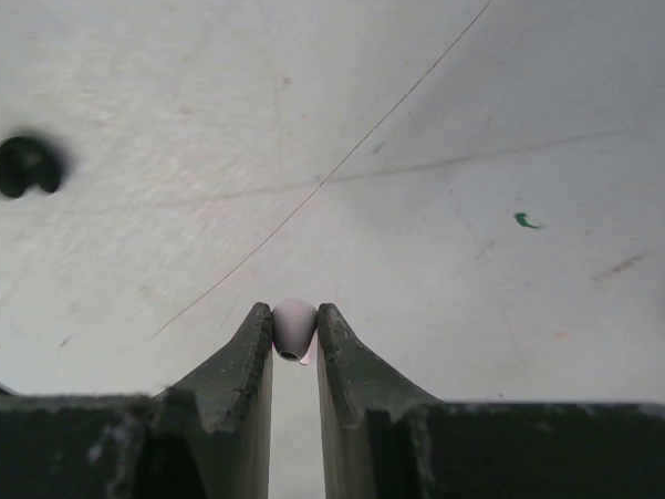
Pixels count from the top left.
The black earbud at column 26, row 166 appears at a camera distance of 7 inches.
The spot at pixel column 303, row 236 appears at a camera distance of 8 inches.
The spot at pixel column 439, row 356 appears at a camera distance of 9 inches.
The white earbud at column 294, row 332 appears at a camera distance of 5 inches.
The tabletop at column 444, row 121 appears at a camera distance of 7 inches.
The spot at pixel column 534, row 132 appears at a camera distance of 7 inches.
